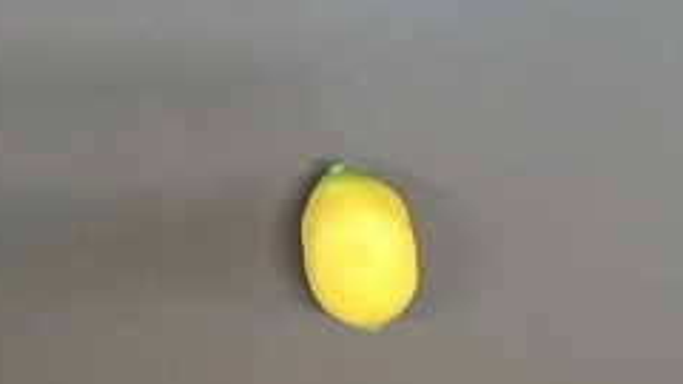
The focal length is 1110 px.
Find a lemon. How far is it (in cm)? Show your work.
Pixel: (359, 246)
Edge pixels: (359, 172), (359, 328)
Size in pixels = 328 - 172 = 156 px
Real size: about 8.2 cm
Distance = focal length * real size / size in pixels = 1110 * 8.2 / 156 = 58.3 cm
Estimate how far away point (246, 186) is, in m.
0.62
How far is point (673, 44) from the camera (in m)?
0.62
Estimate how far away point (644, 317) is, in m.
0.63
